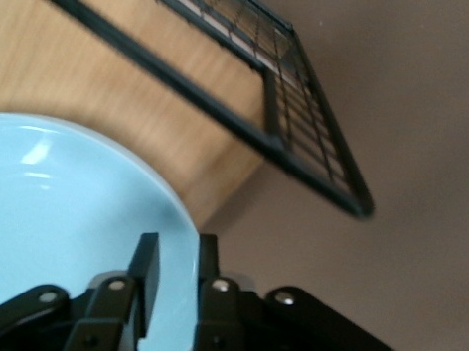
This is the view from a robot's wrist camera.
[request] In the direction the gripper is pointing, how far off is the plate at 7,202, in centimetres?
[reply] Looks like 2.7 centimetres.
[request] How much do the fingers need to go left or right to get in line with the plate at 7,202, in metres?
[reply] Probably 0.087 metres left.
